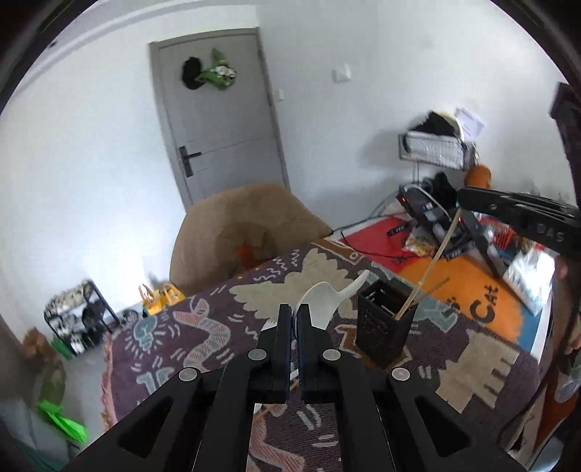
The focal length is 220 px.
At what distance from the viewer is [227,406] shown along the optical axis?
53 mm

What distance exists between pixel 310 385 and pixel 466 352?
1.214 ft

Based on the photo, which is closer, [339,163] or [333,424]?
[333,424]

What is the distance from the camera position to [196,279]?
2.283 ft

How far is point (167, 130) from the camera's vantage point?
1.20 meters

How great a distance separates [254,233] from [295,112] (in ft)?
3.49

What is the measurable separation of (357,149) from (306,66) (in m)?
0.63

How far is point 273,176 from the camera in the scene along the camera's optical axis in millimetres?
1774

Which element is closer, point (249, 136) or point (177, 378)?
point (177, 378)

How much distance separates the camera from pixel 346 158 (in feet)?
3.69

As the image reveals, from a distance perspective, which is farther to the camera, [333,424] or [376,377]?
[333,424]

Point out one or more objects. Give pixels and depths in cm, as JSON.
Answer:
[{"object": "tan upholstered chair", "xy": [240, 236], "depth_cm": 74.7}, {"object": "white plastic spoon", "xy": [322, 297], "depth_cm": 15.0}, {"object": "black perforated utensil holder", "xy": [385, 334], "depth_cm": 26.3}]

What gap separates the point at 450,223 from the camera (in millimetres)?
508

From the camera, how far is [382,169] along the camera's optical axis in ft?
3.07

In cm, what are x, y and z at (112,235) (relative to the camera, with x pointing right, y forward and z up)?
(-134.3, 126.8, 12.6)

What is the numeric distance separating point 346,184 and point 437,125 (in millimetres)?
749

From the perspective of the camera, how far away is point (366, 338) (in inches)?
12.24

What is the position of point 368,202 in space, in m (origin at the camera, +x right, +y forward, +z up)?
(0.402, 1.123, 0.269)
